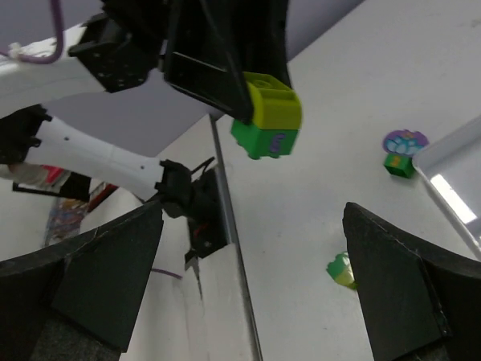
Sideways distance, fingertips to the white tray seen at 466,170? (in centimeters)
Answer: right by 26.3 cm
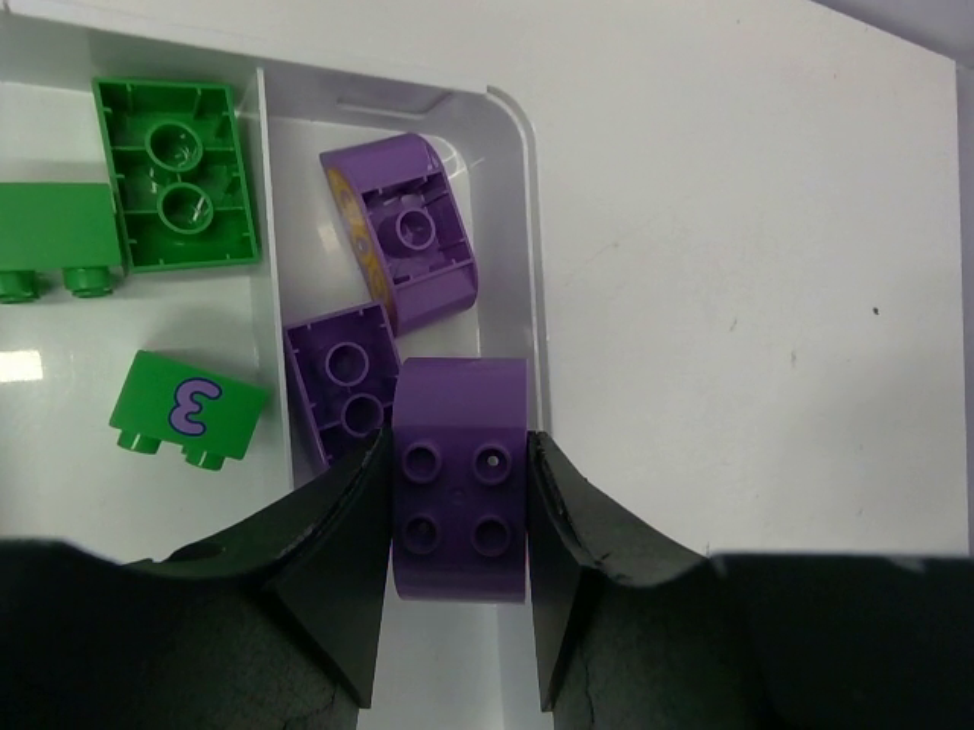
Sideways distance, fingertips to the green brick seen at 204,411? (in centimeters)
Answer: left by 6.4 cm
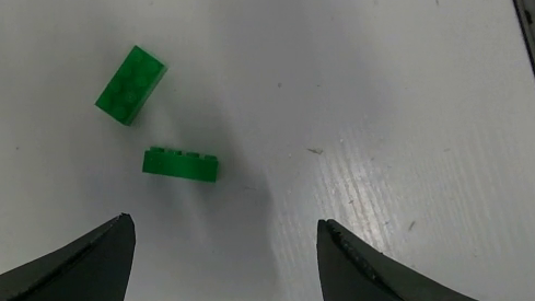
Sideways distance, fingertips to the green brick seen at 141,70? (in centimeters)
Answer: left by 3.8 cm
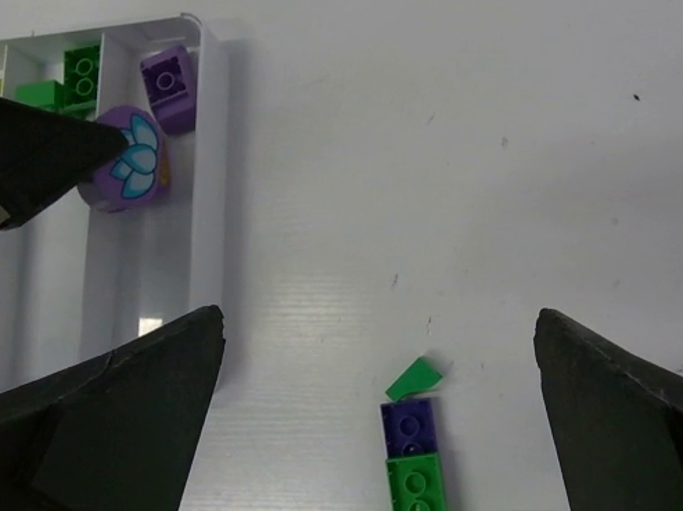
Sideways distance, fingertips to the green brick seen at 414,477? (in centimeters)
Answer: right by 1.6 cm
